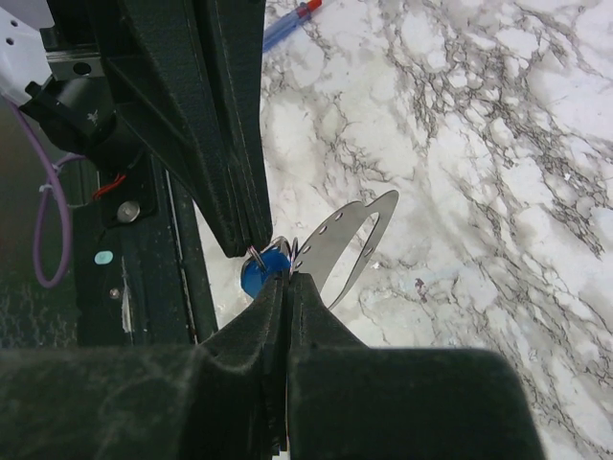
Query: pixel 306,303 further than 5 cm from cam
Result: Yes
Query: Which of pixel 525,294 or pixel 371,130 is the shorter distance from the camera?
Result: pixel 525,294
Query: What's the camera depth reading for pixel 462,342 (cm)?
Result: 34.4
Query: Depth of pixel 92,230 from the viewer (cm)?
Result: 46.0
Query: Distance of pixel 168,25 from the lens (cm)?
Result: 9.8
